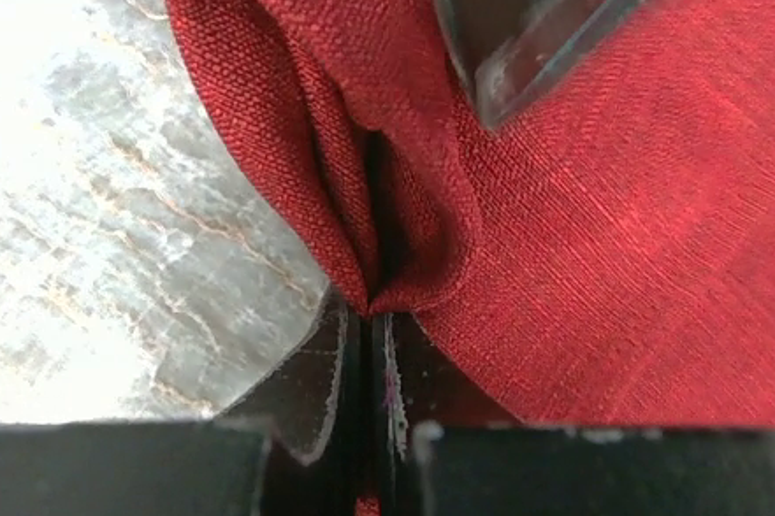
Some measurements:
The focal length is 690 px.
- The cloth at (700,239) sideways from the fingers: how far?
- Lining my fingers up with the cloth takes a sideways move of 3.3 inches right.
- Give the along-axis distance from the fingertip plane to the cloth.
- Along where the gripper points, the separation between its tips and the cloth is 0.9 inches.
